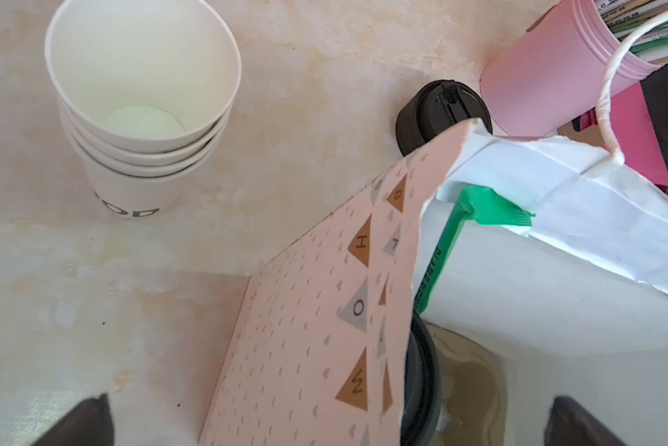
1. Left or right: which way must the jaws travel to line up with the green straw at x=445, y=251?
I'm going with right.
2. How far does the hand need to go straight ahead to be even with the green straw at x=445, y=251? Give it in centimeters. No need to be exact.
Close to 9cm.
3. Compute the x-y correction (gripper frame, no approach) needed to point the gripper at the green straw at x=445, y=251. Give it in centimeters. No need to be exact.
Shift 5cm right and 3cm down.
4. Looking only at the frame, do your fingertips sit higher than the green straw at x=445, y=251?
No.
